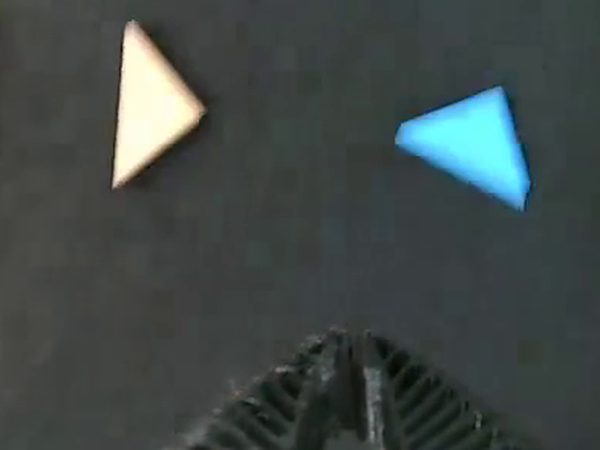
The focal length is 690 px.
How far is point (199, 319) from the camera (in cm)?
24.2
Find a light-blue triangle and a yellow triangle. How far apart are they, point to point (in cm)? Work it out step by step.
Light-blue triangle: pixel (467, 136), depth ≈ 23.4 cm
Yellow triangle: pixel (161, 109), depth ≈ 22.7 cm
Offset in the image plane ≈ 10.1 cm
Depth offset = 23.4 − 22.7 = 0.7 cm
Total distance = √(offset in the image plane² + depth offset²) = √(10.1² + 0.7²) = 10.1 cm
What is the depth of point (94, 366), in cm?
24.2
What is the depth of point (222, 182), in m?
0.23
